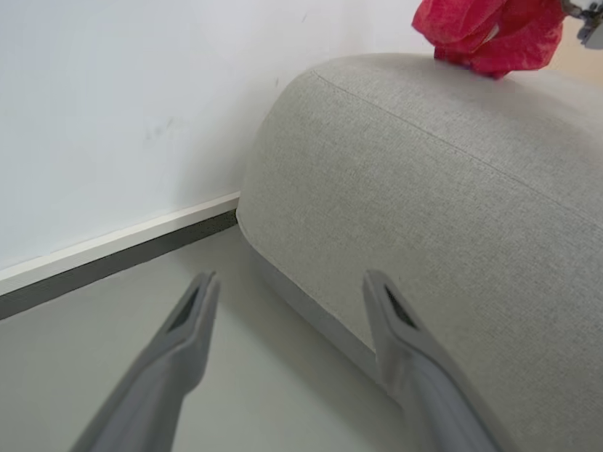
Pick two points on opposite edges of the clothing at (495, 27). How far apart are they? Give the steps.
True size ≈ 13.6 cm
Edges: (414, 27), (561, 27)
Size in pixels = 561 − 414 = 147 px
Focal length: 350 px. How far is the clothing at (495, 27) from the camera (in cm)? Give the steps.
Distance = focal length × true size / size in pixels = 350 × 13.6 / 147 = 32.4 cm
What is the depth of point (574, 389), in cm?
26.5
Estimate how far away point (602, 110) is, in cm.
39.2
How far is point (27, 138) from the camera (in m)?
0.326
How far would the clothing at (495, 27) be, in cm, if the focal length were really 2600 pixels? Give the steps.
Distance = focal length × true size / size in pixels = 2600 × 13.6 / 147 = 240.5 cm
